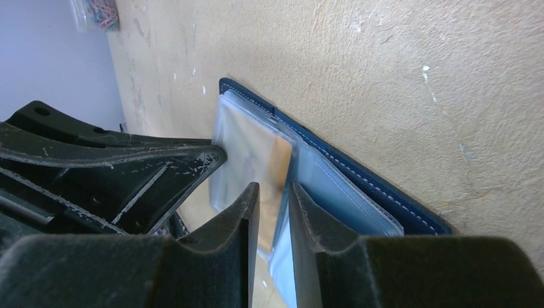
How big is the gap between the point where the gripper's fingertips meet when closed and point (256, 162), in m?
0.020

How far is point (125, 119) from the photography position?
0.628m

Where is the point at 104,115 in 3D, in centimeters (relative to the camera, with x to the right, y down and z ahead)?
(-41.3, -10.4, 65.8)

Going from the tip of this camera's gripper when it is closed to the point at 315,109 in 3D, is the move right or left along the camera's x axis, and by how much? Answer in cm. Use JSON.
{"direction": "right", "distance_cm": 1.9}

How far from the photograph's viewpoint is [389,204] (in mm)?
104

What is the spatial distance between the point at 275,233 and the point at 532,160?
127 millimetres

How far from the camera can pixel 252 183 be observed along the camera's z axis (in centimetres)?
14.1

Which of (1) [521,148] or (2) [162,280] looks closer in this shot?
(2) [162,280]

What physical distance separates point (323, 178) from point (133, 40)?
376 millimetres

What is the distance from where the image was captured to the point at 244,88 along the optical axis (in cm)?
17.2

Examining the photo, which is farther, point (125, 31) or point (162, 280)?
point (125, 31)

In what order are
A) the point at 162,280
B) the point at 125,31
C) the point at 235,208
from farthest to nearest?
the point at 125,31 → the point at 235,208 → the point at 162,280

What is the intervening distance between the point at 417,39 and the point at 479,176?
44 millimetres

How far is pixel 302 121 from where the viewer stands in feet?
0.448

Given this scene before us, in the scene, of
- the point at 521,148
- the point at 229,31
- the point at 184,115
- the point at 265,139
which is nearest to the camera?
the point at 521,148

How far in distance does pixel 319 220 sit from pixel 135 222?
14.1 centimetres

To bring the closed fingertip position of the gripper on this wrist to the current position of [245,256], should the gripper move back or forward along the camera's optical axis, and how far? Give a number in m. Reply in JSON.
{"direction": "back", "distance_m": 0.053}

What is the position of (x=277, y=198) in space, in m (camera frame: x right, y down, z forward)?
(0.000, 0.022, 0.156)

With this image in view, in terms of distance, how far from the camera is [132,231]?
0.179 metres

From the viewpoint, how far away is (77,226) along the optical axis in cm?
16.3

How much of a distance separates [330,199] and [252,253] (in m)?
0.042

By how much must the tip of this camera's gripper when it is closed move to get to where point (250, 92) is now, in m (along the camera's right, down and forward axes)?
(-0.014, -0.055, 0.017)

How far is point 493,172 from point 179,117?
281 mm

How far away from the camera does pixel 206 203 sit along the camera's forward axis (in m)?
0.297

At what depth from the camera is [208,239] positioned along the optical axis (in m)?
0.074

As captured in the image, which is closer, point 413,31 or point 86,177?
point 413,31

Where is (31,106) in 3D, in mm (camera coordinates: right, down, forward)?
(-149, -31, 166)
